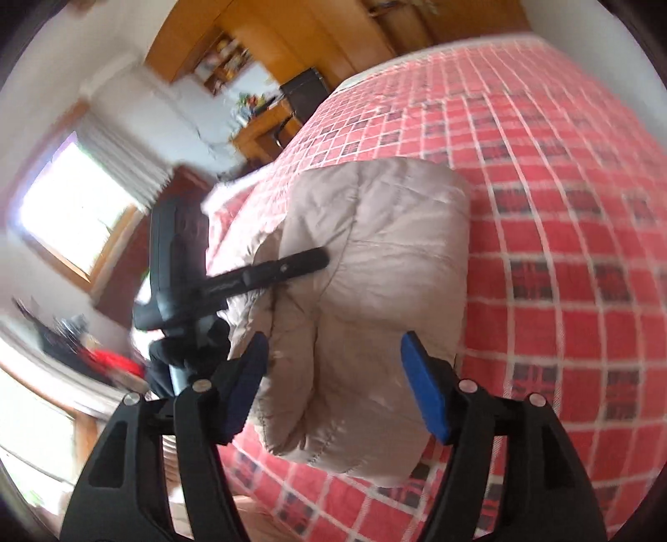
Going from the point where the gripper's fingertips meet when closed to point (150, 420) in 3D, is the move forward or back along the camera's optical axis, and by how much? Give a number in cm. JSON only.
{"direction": "back", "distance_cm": 7.2}

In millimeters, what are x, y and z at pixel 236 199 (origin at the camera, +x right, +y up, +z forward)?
(-316, 234, 743)

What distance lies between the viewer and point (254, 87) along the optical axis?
2.60 meters

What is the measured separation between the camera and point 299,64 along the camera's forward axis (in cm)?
172.0

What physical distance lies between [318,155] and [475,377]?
58.9 cm

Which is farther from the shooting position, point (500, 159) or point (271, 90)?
point (271, 90)

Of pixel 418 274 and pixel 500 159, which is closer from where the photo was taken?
pixel 418 274

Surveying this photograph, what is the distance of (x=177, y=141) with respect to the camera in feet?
7.54

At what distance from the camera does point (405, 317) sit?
17.8 centimetres

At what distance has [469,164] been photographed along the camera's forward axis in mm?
308

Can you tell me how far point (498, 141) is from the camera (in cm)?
29.5

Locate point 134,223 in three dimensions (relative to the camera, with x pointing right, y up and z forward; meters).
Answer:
(-2.035, 0.503, 1.957)

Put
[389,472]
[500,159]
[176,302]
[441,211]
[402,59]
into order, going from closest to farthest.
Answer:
1. [389,472]
2. [176,302]
3. [441,211]
4. [500,159]
5. [402,59]

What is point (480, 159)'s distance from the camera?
30.1 cm

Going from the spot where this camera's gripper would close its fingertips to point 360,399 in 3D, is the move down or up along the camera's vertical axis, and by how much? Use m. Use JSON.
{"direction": "down", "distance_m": 0.050}

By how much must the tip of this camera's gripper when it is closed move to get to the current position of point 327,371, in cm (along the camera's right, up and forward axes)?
(-0.7, -3.4, 4.6)

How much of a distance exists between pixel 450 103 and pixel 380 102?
244 millimetres

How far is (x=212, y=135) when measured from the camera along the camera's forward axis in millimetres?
2650

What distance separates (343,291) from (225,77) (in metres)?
3.55

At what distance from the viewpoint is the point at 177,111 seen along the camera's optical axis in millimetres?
2214

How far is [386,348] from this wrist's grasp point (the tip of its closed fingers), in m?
0.06

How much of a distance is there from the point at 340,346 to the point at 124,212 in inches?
113.12

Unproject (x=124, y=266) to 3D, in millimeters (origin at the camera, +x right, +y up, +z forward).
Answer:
(-2039, 66, 1849)

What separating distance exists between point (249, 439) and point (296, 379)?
200 mm

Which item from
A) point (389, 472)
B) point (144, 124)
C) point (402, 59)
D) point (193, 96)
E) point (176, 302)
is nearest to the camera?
point (389, 472)

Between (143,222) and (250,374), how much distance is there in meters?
2.76

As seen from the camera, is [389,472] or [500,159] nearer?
[389,472]
